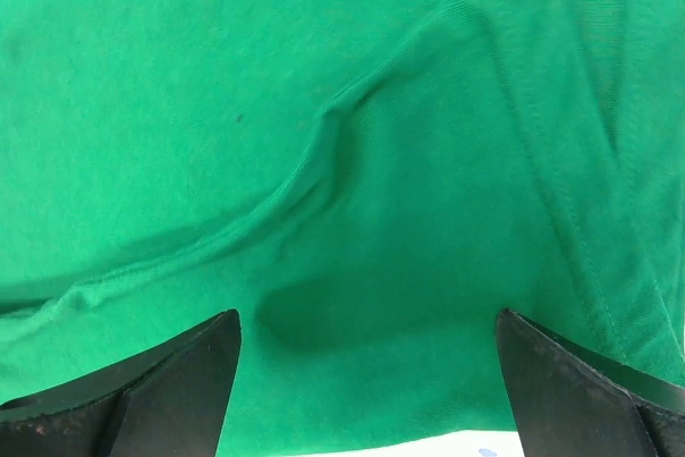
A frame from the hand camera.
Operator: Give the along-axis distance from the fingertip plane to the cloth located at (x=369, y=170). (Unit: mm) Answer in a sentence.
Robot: The approach depth from the fingertips to the cloth located at (x=369, y=170) is about 32 mm.
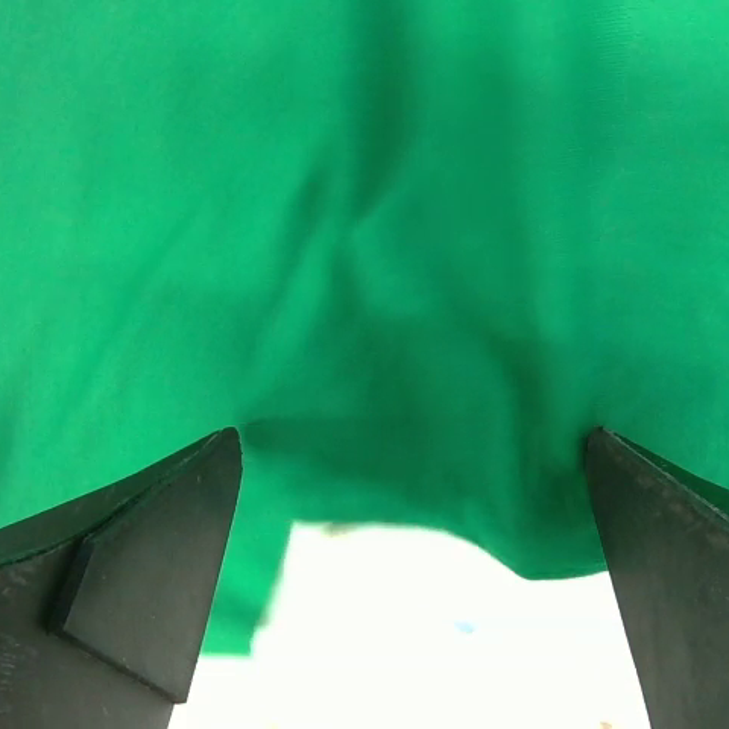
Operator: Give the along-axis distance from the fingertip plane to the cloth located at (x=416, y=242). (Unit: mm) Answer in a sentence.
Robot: The approach depth from the fingertips to the cloth is about 27 mm.
